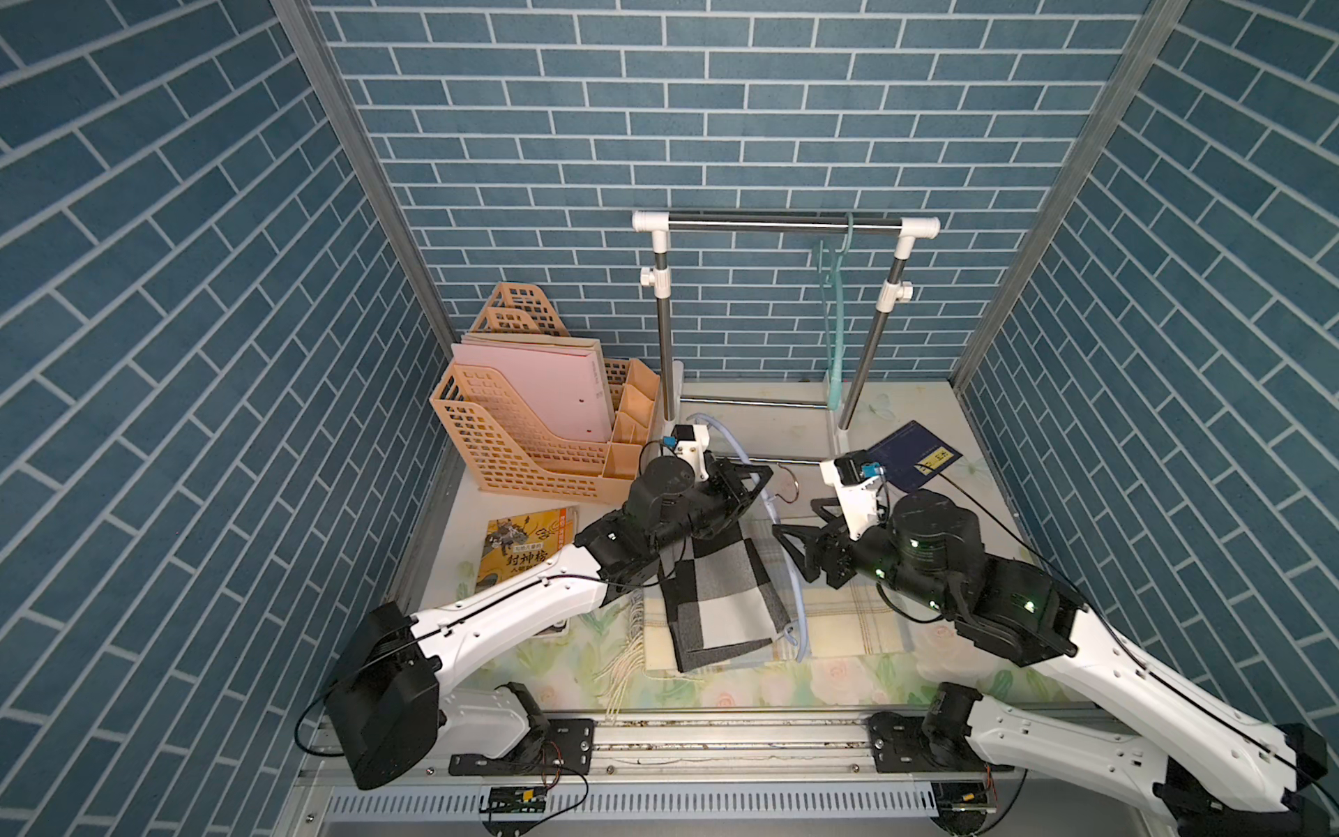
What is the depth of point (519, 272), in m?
1.04
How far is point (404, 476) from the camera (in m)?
1.00
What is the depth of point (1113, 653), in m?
0.44
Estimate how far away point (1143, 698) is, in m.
0.42
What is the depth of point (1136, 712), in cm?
43.1
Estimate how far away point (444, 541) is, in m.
0.98
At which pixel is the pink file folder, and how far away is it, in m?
(565, 393), 0.923 m
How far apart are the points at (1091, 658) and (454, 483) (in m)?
1.06
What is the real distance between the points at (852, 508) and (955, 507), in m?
0.11
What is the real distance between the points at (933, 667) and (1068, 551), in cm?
34.0
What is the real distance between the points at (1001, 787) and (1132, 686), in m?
0.43
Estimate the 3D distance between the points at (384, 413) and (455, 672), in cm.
66.0
